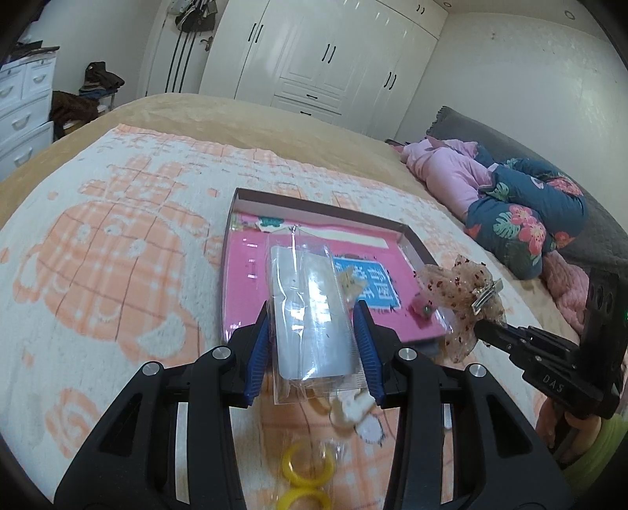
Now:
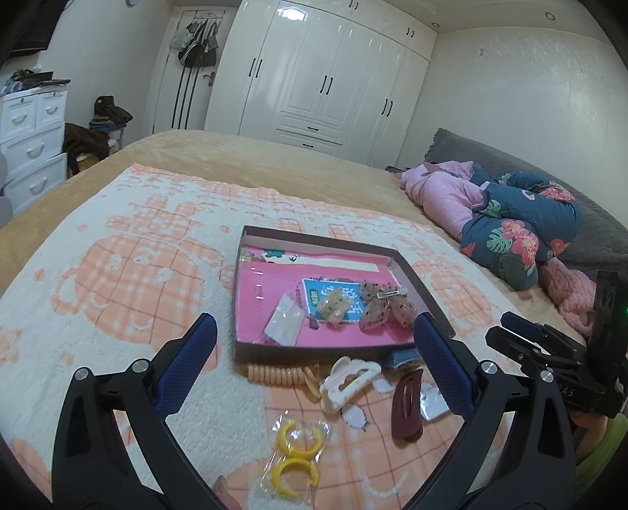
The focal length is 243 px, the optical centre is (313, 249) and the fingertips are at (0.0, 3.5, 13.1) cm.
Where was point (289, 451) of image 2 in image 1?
[295, 480]
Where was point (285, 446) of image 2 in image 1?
[290, 475]
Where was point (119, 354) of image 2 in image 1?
[80, 354]
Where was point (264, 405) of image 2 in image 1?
[262, 420]
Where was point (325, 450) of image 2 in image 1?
[337, 473]
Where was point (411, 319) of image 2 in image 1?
[425, 305]
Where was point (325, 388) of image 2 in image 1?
[337, 398]
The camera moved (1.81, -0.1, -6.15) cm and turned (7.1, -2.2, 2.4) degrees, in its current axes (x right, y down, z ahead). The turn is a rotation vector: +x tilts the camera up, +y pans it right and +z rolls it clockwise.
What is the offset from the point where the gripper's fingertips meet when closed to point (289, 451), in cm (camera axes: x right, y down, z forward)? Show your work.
Match in image 1: (295, 480)
Lens distortion: too large to triangulate
Depth by eye: about 14.3 cm
Right of the camera: about -1.9 cm
Down from the camera: about 16.1 cm
From the fingertips = (right, down, depth) - fingertips = (-1.9, 16.1, 14.3) - (0.0, 3.5, 13.1) = (-1.9, 12.6, 1.2) cm
Between the fingers? no
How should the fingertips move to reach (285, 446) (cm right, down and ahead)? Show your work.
Match in image 1: (290, 475)
Lens distortion: too large to triangulate
Depth by eye: about 14.7 cm
Right of the camera: about -2.3 cm
Down from the camera: about 16.0 cm
From the fingertips = (right, down, depth) - fingertips = (-2.3, 16.0, 14.7) - (0.0, 3.5, 13.1) = (-2.3, 12.5, 1.6) cm
Between the fingers? no
